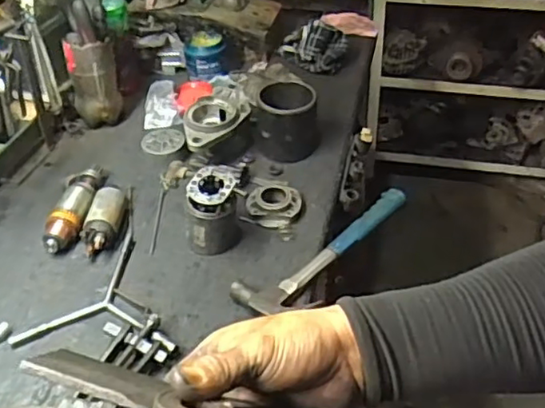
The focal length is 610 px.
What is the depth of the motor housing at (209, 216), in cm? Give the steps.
Edge pixels: (210, 166), (213, 256)
True size ~ 13.8 cm
Apparent size = sqrt((213 - 210)**2 + (256 - 166)**2) = 90 px
Depth = focal length * true size / apparent size = 610 * 13.8 / 90 = 93.5 cm
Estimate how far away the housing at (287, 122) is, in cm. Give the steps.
Edge pixels: (287, 81), (287, 163)
True size ~ 15.3 cm
Apparent size = 163 - 81 = 82 px
Depth = focal length * true size / apparent size = 610 * 15.3 / 82 = 113.8 cm
